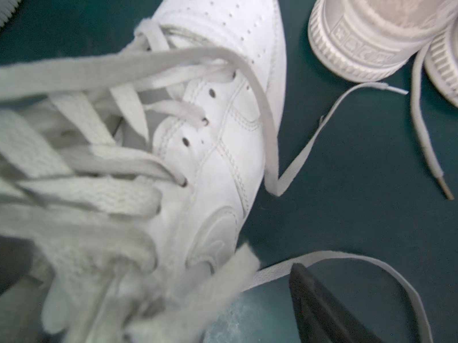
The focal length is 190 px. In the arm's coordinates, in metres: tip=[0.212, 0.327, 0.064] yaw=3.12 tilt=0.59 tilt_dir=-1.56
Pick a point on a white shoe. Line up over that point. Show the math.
White shoe: pixel (366, 36)
Going straight down, the gripper lands at: (211, 249)
Gap right in the image ≈ 0.098 m
Gap up in the image ≈ 0.134 m
Image right, in the arm's axes = (cos(yaw), sin(yaw)) = (cos(3.12), sin(3.12)) = (-1.000, 0.022)
Image up, in the arm's axes = (-sin(yaw), cos(yaw)) = (-0.022, -1.000)
Move = gap right × image right + gap up × image up = 0.098 × (-1.000, 0.022) + 0.134 × (-0.022, -1.000) = (-0.101, -0.132) m
Target = tip + move = (0.212, 0.327) + (-0.101, -0.132) = (0.111, 0.195) m
Distance to move = √((-0.101)² + (-0.132)²) = 0.166 m
Lined up before the move (within 0.02 m)? 0.166 ≥ 0.02, so no
